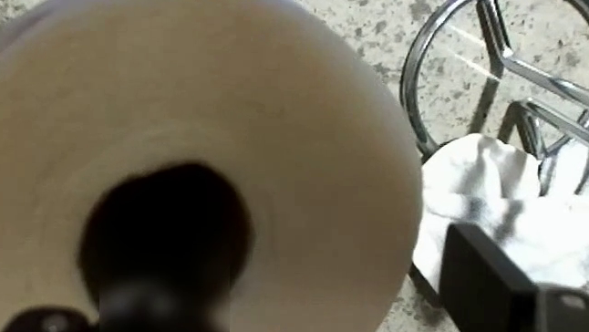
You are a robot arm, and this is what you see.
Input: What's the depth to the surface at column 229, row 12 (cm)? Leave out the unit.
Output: 13.4
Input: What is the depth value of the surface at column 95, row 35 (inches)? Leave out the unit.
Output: 5.1
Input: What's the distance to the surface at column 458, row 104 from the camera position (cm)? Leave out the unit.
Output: 46.1
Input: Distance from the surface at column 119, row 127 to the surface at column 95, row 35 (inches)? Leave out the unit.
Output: 0.8
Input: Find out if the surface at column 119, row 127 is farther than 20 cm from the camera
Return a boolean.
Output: False
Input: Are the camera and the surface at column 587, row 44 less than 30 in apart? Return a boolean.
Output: True
